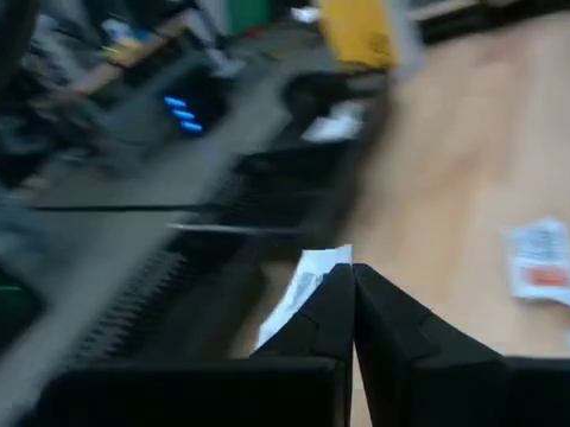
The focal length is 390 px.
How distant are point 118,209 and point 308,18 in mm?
2500

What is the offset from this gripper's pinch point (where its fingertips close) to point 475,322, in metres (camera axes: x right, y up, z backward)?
(0.090, -0.043, -0.104)

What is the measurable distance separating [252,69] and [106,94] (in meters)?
1.752

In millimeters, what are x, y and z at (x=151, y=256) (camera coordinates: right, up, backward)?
(-115, -38, -344)

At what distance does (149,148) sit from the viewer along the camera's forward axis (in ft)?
11.813

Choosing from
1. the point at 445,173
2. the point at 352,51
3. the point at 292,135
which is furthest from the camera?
the point at 352,51

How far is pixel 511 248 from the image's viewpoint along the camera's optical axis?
0.234 metres

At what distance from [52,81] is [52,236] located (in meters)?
1.239

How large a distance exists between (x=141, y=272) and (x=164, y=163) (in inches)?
128.71

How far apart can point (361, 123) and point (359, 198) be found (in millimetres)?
70

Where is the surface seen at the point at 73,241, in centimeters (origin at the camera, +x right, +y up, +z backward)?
(-152.3, -20.2, -289.9)

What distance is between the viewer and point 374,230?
31.2cm

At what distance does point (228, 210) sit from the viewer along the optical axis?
1.316 feet

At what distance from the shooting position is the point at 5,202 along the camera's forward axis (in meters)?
2.669

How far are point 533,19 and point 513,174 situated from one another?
31.4cm

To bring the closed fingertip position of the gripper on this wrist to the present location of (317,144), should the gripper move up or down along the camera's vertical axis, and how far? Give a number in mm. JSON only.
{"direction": "up", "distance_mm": 82}

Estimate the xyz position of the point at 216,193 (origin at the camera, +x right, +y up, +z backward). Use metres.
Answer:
(-0.068, 0.020, -0.398)

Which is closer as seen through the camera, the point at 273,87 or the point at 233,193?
the point at 233,193

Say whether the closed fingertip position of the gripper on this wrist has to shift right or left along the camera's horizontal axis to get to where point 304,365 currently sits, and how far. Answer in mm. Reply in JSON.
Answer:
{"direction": "left", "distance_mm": 18}

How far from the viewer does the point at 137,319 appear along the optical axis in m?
0.324

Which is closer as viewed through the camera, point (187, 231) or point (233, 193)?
point (187, 231)

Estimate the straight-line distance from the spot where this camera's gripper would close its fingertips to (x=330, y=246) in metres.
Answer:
0.195

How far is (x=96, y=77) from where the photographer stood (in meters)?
3.288

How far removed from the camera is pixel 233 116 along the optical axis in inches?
140.35

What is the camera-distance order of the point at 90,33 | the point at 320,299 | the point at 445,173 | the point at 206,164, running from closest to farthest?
the point at 320,299, the point at 445,173, the point at 206,164, the point at 90,33

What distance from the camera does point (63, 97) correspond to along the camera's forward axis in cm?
324.7
